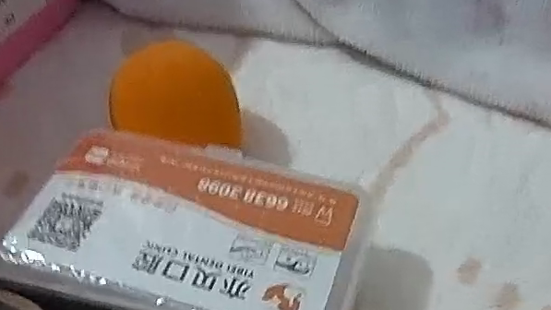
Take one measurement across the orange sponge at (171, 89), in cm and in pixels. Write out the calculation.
True size: about 3.8 cm
Endpoints: (113, 79), (237, 101)
Size in the image = sqrt((237 - 113)^2 + (101 - 79)^2) = 126 px
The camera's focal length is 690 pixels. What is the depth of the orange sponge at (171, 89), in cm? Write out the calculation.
Distance from the camera = focal length * true size / size in the image = 690 * 3.8 / 126 = 20.8 cm
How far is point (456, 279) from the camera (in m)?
0.190
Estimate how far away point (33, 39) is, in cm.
26.5
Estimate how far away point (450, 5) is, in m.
0.230
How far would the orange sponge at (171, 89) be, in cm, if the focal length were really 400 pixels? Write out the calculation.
Distance from the camera = focal length * true size / size in the image = 400 * 3.8 / 126 = 12.1 cm
